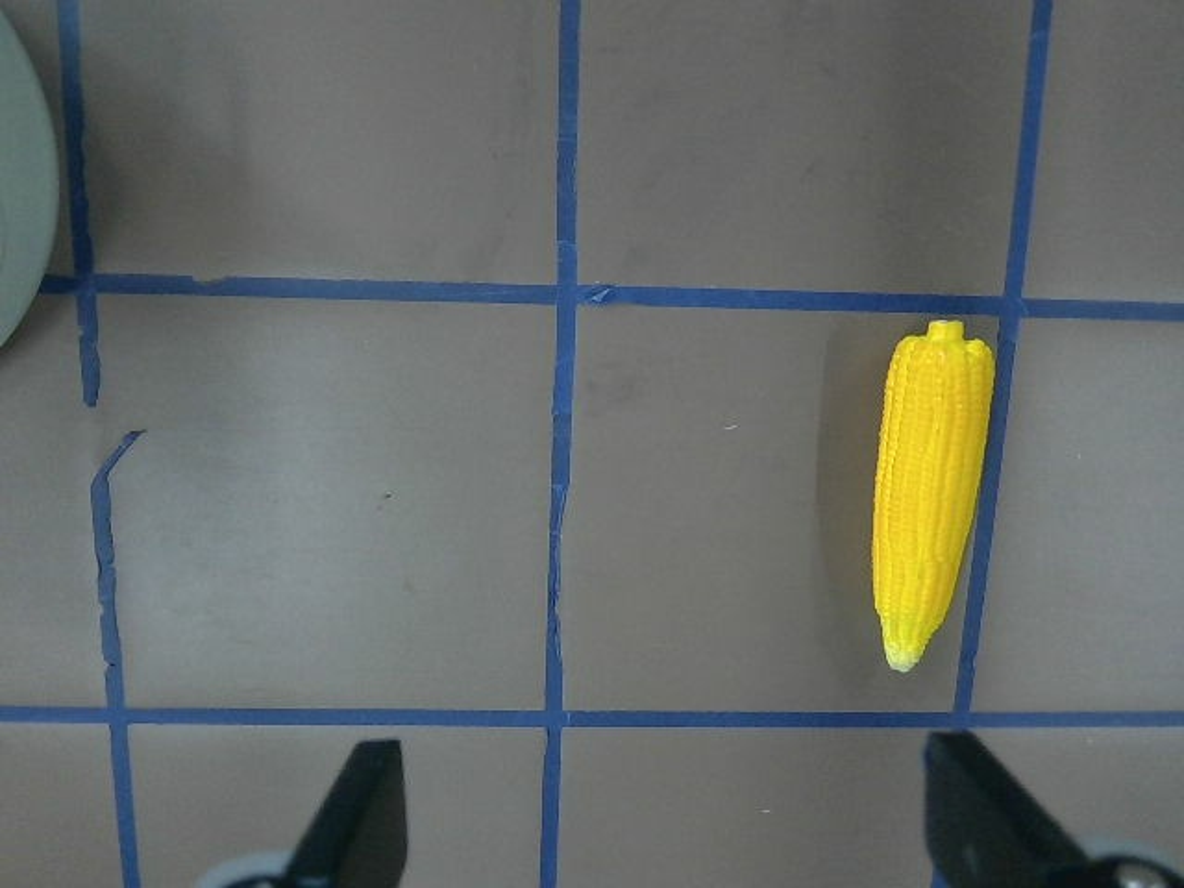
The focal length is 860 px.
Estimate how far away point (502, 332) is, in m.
0.449
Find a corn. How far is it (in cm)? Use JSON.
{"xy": [938, 374], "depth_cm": 41.5}
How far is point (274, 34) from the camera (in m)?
0.415
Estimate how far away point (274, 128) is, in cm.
42.4
